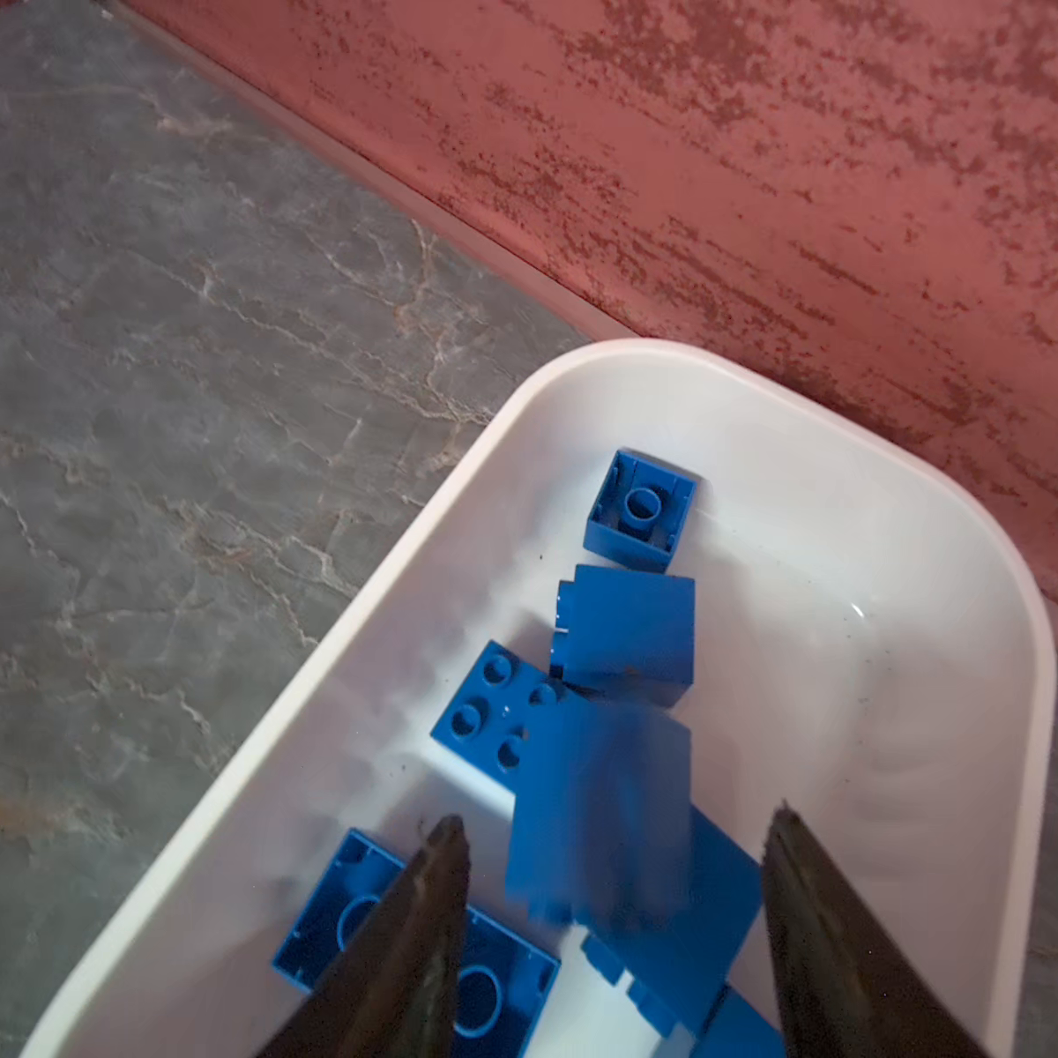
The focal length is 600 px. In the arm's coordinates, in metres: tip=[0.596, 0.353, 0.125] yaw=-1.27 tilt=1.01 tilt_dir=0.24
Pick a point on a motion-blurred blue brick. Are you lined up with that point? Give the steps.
Motion-blurred blue brick: at (601, 787)
Going straight down, the gripper lands at: (581, 865)
Error right in the image ≈ 0.004 m
Error up in the image ≈ 0.014 m
Image right, in the arm's axes = (cos(yaw), sin(yaw)) = (cos(-1.27), sin(-1.27)) = (0.296, -0.955)
Image up, in the arm's axes = (-sin(yaw), cos(yaw)) = (0.955, 0.296)
Move = error right * image right + error up * image up = 0.004 * (0.296, -0.955) + 0.014 * (0.955, 0.296) = (0.015, 0.000) m
Goal = tip + move = (0.596, 0.353) + (0.015, 0.000) = (0.611, 0.353) m
Length of the move = sqrt(0.015^2 + 0.000^2) = 0.015 m
Lined up (within 0.02 m)? 0.015 < 0.02, so yes
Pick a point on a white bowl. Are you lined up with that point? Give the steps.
White bowl: at (870, 549)
Going straight down, the gripper lands at: (581, 865)
Error right in the image ≈ 0.099 m
Error up in the image ≈ 0.089 m
Image right, in the arm's axes = (cos(yaw), sin(yaw)) = (cos(-1.27), sin(-1.27)) = (0.296, -0.955)
Image up, in the arm's axes = (-sin(yaw), cos(yaw)) = (0.955, 0.296)
Move = error right * image right + error up * image up = 0.099 * (0.296, -0.955) + 0.089 * (0.955, 0.296) = (0.114, -0.068) m
Goal = tip + move = (0.596, 0.353) + (0.114, -0.068) = (0.710, 0.285) m
Length of the move = sqrt(0.114^2 + (-0.068)^2) = 0.133 m
Lined up (within 0.02 m)? 0.133 >= 0.02, so no
